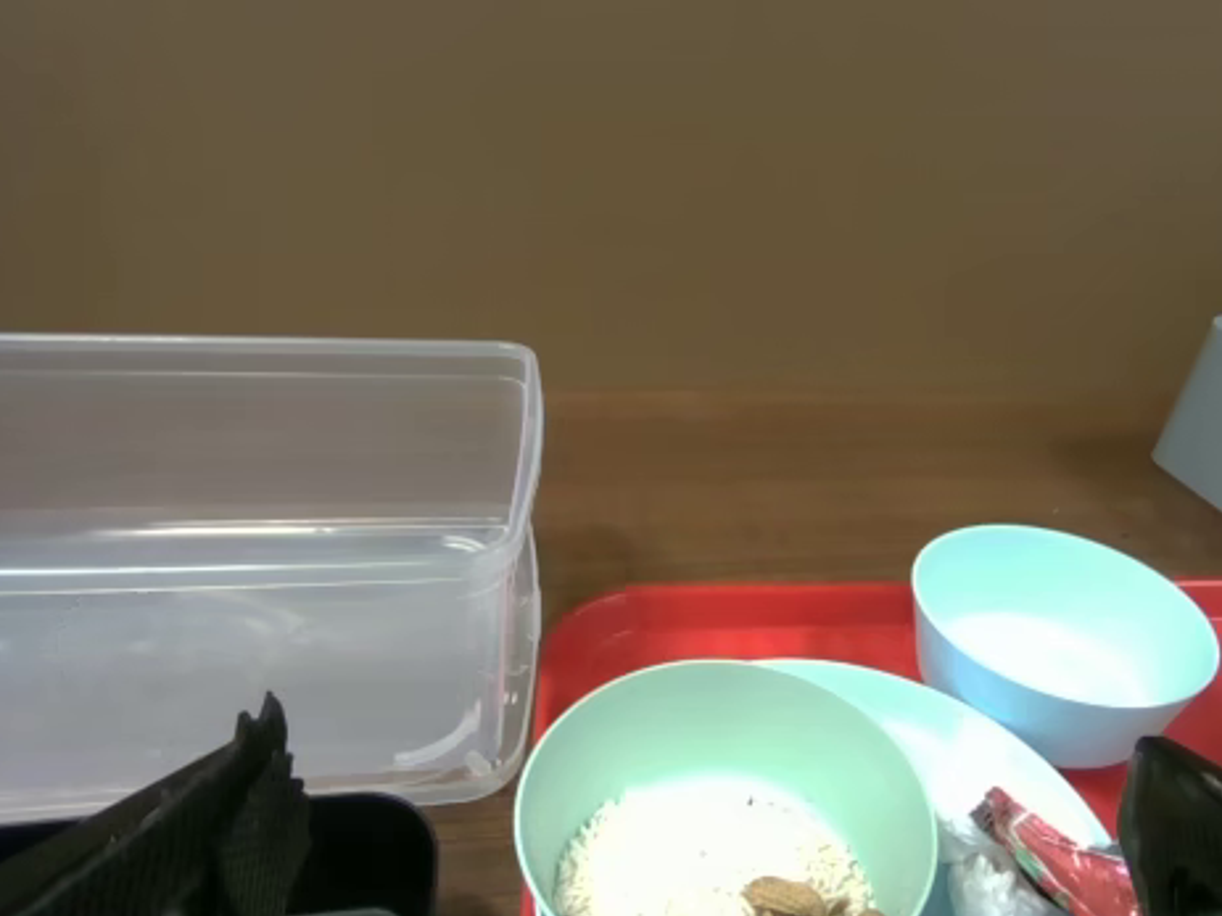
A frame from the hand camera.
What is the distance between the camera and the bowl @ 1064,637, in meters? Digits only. 0.396
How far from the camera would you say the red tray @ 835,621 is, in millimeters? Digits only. 397
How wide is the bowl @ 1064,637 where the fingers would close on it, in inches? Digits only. 4.6
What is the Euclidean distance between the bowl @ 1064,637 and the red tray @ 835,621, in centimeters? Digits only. 10.7
